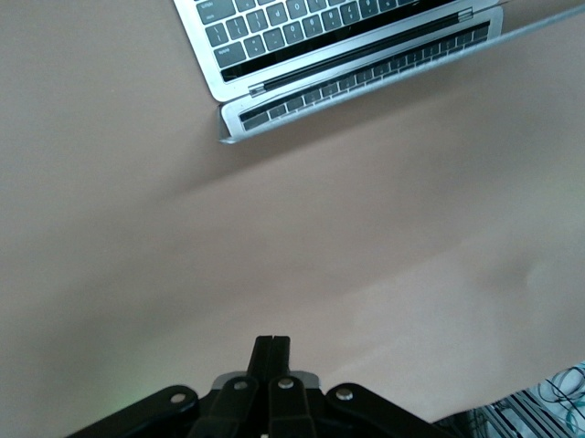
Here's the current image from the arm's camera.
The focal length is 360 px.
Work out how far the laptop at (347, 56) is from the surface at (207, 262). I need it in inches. approximately 10.0 in
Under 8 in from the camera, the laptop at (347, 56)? nope
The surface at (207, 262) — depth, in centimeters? approximately 38.5 cm
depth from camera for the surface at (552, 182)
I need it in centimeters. approximately 45.1 cm
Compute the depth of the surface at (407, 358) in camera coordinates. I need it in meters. approximately 0.508 m
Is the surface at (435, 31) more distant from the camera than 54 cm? nope
